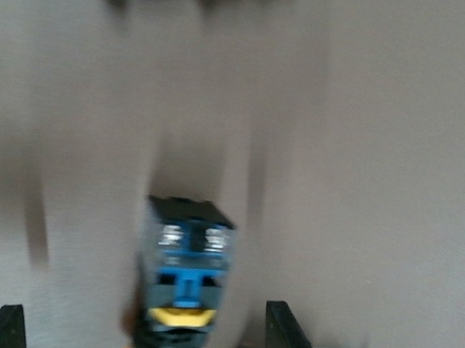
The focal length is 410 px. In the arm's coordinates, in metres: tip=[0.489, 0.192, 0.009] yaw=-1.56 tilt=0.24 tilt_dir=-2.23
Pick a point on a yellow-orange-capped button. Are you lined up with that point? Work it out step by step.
Yellow-orange-capped button: at (180, 293)
Spot straight below the gripper: (147, 313)
Gap right in the image ≈ 0.012 m
Gap up in the image ≈ 0.014 m
Image right, in the arm's axes = (cos(yaw), sin(yaw)) = (cos(-1.56), sin(-1.56)) = (0.011, -1.000)
Image up, in the arm's axes = (-sin(yaw), cos(yaw)) = (1.000, 0.011)
Move = gap right × image right + gap up × image up = 0.012 × (0.011, -1.000) + 0.014 × (1.000, 0.011) = (0.014, -0.012) m
New position = tip + move = (0.489, 0.192) + (0.014, -0.012) = (0.503, 0.180) m
Distance to move = √(0.014² + (-0.012)²) = 0.018 m
Lined up (within 0.02 m)? 0.018 < 0.02, so yes
